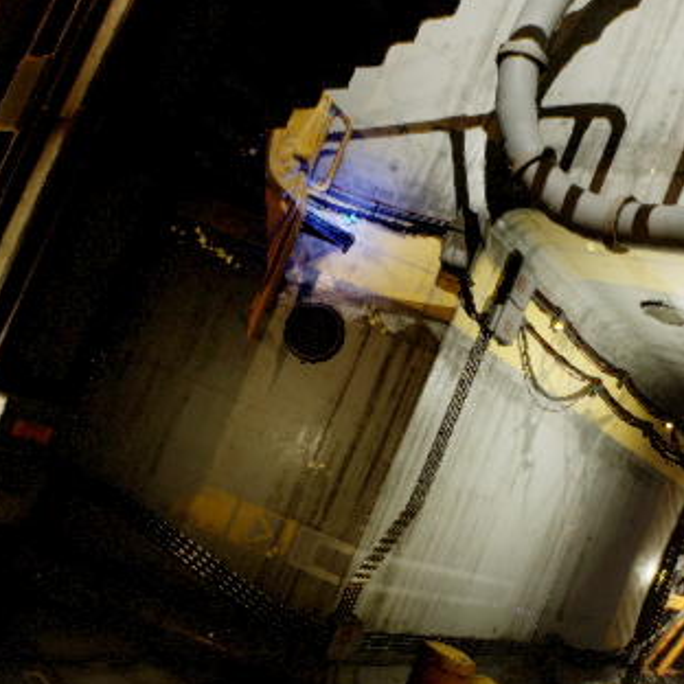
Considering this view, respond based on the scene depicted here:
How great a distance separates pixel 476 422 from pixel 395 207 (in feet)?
11.0

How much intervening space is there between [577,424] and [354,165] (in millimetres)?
6207

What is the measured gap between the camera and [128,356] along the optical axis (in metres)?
10.3

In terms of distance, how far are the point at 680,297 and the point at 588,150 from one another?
8.87ft

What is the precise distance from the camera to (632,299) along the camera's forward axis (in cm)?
1089

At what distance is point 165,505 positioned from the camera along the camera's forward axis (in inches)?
386

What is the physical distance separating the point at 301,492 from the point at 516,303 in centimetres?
413

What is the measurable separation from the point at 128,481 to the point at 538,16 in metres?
8.03

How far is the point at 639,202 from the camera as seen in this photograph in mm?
7846

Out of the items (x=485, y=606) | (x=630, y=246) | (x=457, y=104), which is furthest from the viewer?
(x=485, y=606)

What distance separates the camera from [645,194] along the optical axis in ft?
26.8

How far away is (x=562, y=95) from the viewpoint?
9.61 metres

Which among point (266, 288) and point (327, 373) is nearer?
point (266, 288)

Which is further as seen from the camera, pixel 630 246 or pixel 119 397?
pixel 119 397

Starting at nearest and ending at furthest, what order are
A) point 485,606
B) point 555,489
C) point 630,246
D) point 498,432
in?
point 630,246
point 498,432
point 485,606
point 555,489

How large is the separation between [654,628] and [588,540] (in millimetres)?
6605

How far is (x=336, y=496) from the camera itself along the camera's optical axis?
9.42m

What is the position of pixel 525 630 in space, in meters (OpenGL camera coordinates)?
(3.59, -5.65, -12.82)

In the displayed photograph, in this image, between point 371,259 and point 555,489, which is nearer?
point 371,259

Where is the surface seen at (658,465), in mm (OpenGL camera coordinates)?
(7542, -2958, -15551)

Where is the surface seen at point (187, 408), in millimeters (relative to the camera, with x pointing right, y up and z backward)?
(-2053, -980, -10011)

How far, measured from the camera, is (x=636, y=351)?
13.2 meters

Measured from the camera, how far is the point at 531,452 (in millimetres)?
11660
